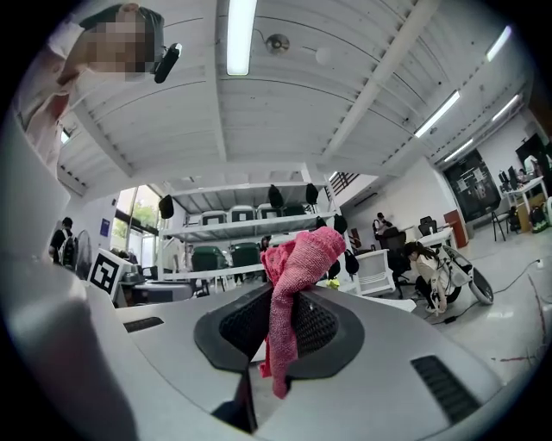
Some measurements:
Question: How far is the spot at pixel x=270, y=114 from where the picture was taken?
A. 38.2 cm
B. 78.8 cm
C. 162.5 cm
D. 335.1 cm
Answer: C

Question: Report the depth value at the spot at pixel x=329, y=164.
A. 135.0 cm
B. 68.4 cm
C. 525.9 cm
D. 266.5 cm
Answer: D

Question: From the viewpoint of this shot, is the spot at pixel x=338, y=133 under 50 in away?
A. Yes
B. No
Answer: B

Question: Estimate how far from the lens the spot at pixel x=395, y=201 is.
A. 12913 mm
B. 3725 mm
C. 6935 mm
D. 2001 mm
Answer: B

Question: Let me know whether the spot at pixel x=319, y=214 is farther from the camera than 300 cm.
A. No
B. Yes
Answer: A

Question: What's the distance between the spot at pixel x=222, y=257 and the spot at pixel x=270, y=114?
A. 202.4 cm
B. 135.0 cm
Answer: A

